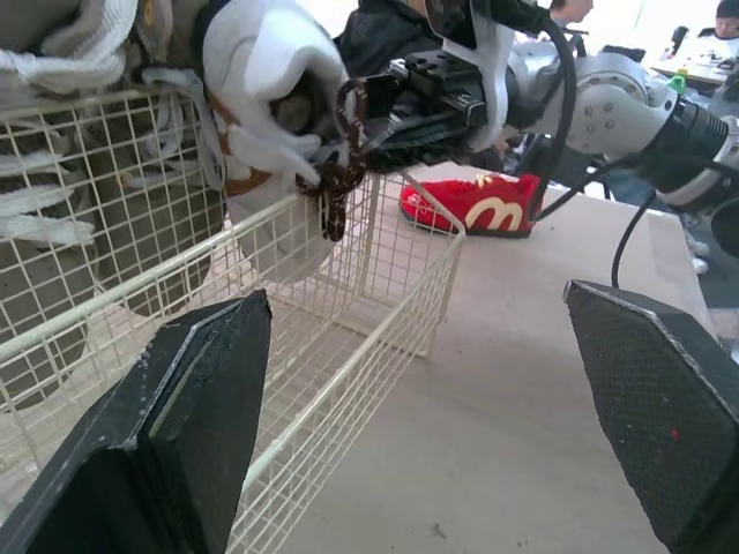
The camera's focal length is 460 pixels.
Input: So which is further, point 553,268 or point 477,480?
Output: point 553,268
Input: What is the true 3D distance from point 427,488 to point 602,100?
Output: about 25.4 centimetres
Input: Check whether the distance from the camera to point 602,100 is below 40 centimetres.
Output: yes
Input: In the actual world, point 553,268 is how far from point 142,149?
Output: about 40.7 centimetres
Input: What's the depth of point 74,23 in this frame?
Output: about 16.3 centimetres
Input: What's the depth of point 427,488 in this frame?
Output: about 26.1 centimetres
